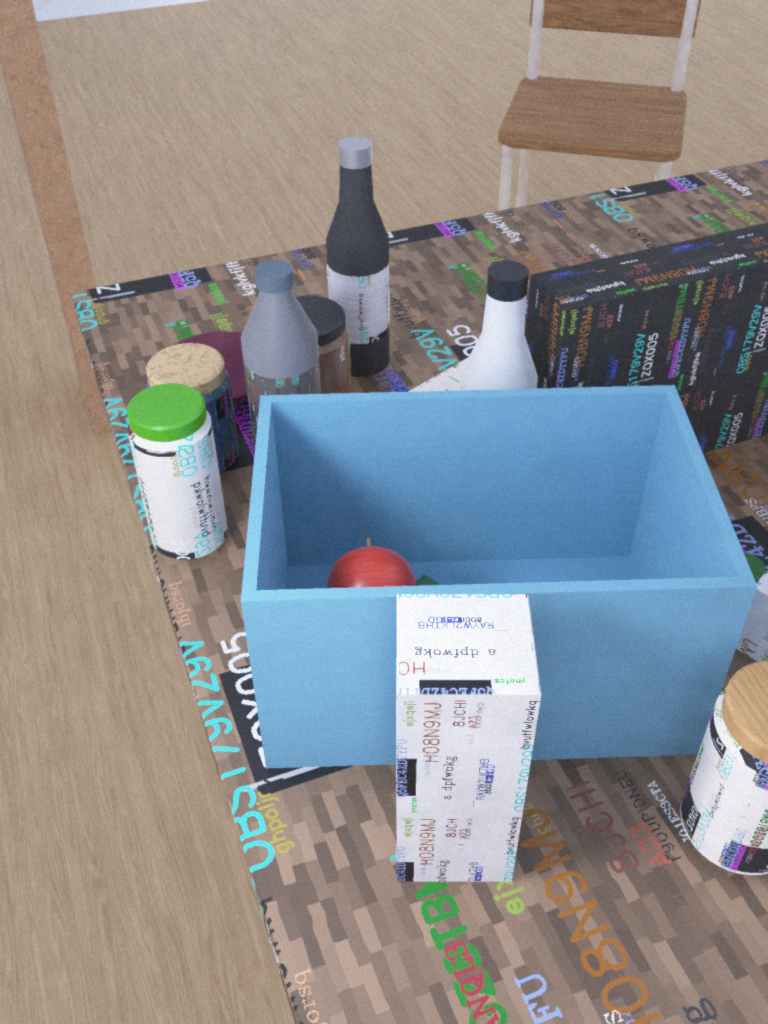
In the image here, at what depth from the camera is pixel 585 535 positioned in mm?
833

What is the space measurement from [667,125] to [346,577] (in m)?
2.190

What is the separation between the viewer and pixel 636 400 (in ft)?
2.433

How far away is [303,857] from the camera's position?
657 millimetres

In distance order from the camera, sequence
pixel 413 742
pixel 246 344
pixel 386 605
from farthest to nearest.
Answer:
pixel 246 344 → pixel 386 605 → pixel 413 742

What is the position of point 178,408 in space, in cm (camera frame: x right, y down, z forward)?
(-15.5, -7.8, 77.5)

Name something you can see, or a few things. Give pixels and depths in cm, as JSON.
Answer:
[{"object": "jar", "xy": [177, 470], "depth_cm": 78.3}, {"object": "box", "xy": [463, 733], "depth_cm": 53.7}]

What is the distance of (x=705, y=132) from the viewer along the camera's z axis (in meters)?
3.615

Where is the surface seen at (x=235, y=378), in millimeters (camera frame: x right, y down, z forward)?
(-151, -135, 1039)

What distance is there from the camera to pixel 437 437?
2.489 feet

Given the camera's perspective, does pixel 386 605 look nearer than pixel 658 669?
Yes

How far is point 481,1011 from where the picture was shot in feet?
1.923

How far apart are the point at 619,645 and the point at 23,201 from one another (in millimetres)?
3114

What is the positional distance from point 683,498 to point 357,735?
27.4 cm

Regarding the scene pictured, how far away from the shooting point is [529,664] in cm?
52.7

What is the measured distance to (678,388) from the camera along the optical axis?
881mm

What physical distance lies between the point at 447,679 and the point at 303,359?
389 mm

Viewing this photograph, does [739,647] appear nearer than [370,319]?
Yes
